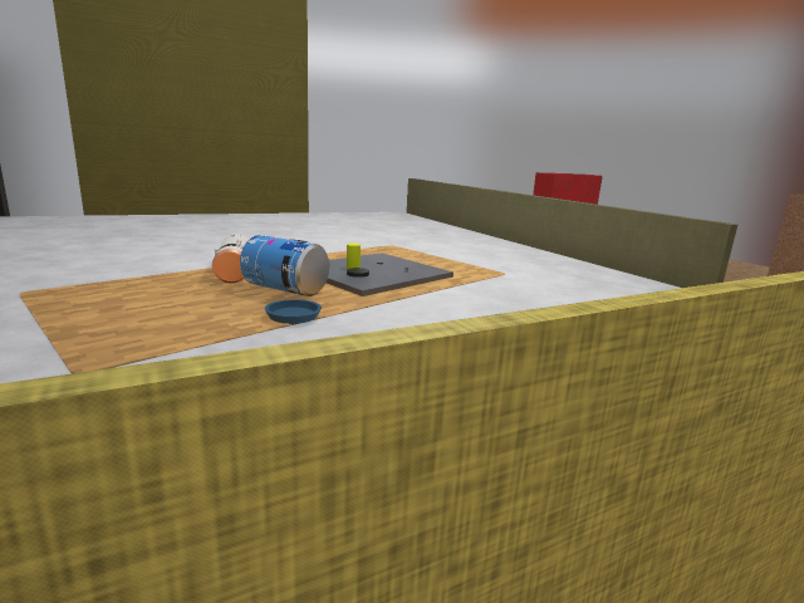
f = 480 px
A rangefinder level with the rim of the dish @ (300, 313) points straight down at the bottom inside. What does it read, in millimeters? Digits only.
8

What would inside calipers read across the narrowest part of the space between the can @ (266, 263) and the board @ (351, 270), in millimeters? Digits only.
26

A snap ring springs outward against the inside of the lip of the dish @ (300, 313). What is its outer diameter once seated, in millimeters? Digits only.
60

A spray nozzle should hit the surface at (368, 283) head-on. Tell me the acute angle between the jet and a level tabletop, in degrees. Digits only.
87

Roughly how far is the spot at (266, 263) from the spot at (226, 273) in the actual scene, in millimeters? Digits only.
90

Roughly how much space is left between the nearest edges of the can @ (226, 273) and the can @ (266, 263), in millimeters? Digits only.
9

